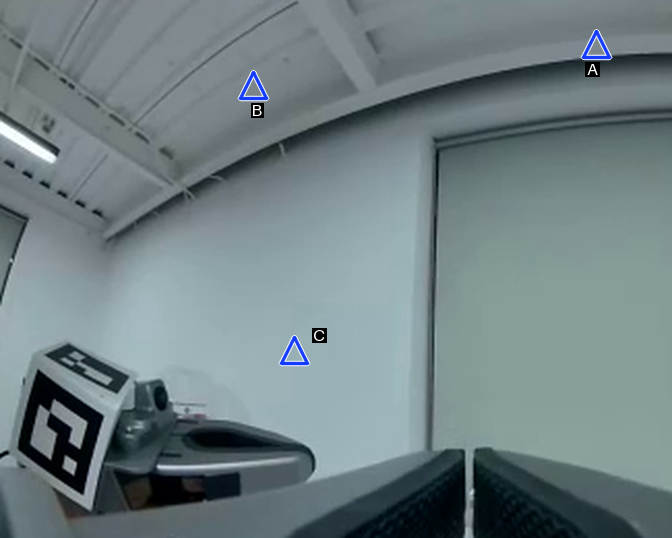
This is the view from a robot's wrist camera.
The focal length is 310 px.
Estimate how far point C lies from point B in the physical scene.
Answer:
About 1.4 m.
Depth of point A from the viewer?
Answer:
0.8 m, roughly.
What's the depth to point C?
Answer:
Maybe 1.3 m.
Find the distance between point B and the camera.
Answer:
About 1.7 m.
